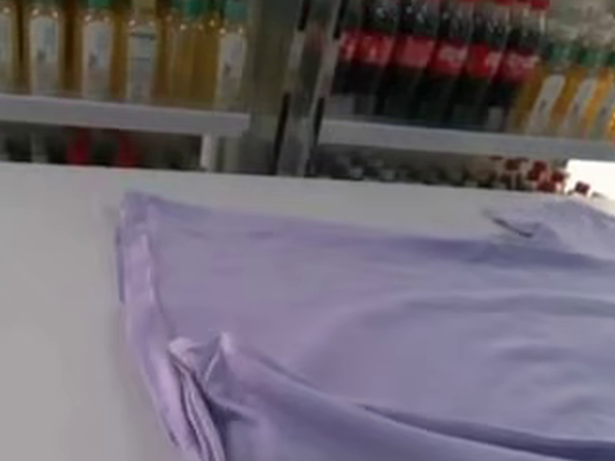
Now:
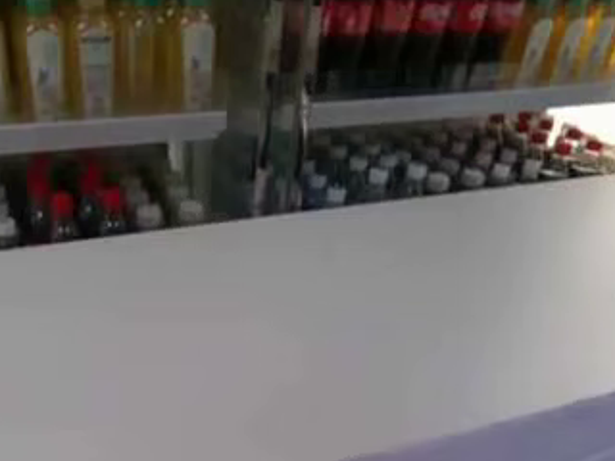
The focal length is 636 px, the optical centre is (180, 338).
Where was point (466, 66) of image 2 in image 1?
[477, 108]
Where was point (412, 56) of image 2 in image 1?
[427, 92]
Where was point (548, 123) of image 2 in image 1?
[560, 177]
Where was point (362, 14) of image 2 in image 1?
[384, 46]
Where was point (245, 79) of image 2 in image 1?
[269, 90]
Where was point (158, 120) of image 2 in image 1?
[190, 114]
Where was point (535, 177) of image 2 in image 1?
hidden
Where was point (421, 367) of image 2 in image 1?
[314, 274]
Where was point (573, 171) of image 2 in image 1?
hidden
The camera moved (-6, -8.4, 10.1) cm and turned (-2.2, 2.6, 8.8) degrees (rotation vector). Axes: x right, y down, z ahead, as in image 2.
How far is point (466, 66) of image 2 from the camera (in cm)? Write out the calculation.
Match in image 1: (477, 108)
Lens distortion: small
With the camera's turn undone = (477, 108) rotated by (2.2, -2.6, -8.8) degrees = (407, 44)
Parallax in x = 407 − 466 = -59 px
Pixels from centre = 407 − 180 = 227 px
Depth = (focal length × move right − pixels from centre × move ahead) ÷ parallax = (636 × (-6) − 227 × 10.1) ÷ (-59) = (-3816 − 2292.7) ÷ (-59) = -6108.7 ÷ (-59) = 103.5 cm
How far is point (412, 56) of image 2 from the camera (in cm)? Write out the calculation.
Match in image 1: (427, 92)
Lens distortion: small
With the camera's turn undone = (427, 92) rotated by (2.2, -2.6, -8.8) degrees = (356, 35)
Parallax in x = 356 − 412 = -56 px
Pixels from centre = 356 − 180 = 176 px
Depth = (focal length × move right − pixels from centre × move ahead) ÷ parallax = (636 × (-6) − 176 × 10.1) ÷ (-56) = (-3816 − 1777.6) ÷ (-56) = -5593.6 ÷ (-56) = 99.9 cm
